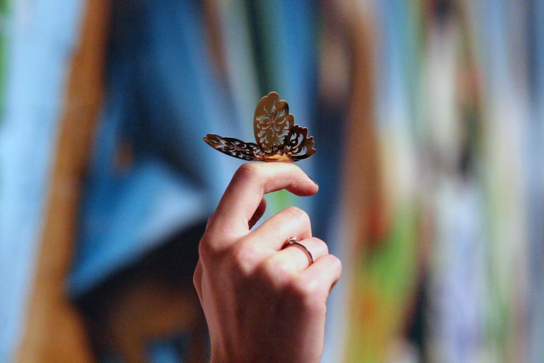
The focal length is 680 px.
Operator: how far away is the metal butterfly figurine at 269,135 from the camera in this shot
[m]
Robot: ~0.394 meters
